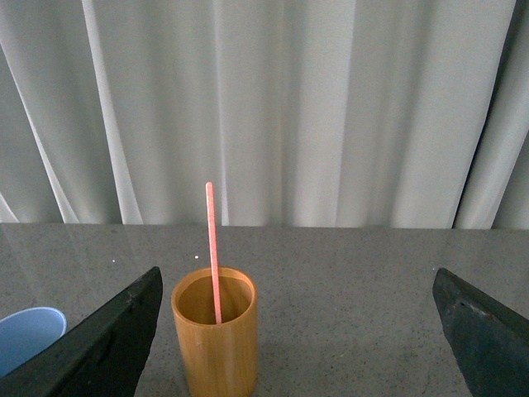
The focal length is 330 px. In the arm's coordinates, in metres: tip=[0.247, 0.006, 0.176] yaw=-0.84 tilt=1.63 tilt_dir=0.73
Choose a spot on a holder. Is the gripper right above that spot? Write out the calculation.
Holder: at (215, 341)
Where the gripper would land: below the picture
Offset right in the picture ≈ -0.055 m
Offset up in the picture ≈ 0.122 m
Picture right, in the arm's axes = (cos(yaw), sin(yaw)) = (cos(-0.84), sin(-0.84)) = (0.667, -0.745)
Picture up, in the arm's axes = (-sin(yaw), cos(yaw)) = (0.745, 0.667)
Move = offset right × picture right + offset up × picture up = -0.055 × (0.667, -0.745) + 0.122 × (0.745, 0.667) = (0.054, 0.122) m
Goal = tip + move = (0.247, 0.006) + (0.054, 0.122) = (0.301, 0.128) m
Distance to move = √(0.054² + 0.122²) = 0.133 m
Lined up (within 0.02 m)? 0.133 ≥ 0.02, so no
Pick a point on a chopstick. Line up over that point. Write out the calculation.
Chopstick: at (213, 248)
Where the gripper would land: below the picture
Offset right in the picture ≈ -0.063 m
Offset up in the picture ≈ 0.196 m
Picture right, in the arm's axes = (cos(yaw), sin(yaw)) = (cos(-0.84), sin(-0.84)) = (0.667, -0.745)
Picture up, in the arm's axes = (-sin(yaw), cos(yaw)) = (0.745, 0.667)
Move = offset right × picture right + offset up × picture up = -0.063 × (0.667, -0.745) + 0.196 × (0.745, 0.667) = (0.104, 0.178) m
Goal = tip + move = (0.247, 0.006) + (0.104, 0.178) = (0.351, 0.184) m
Distance to move = √(0.104² + 0.178²) = 0.206 m
Lined up to begin with (within 0.02 m)? 0.206 ≥ 0.02, so no
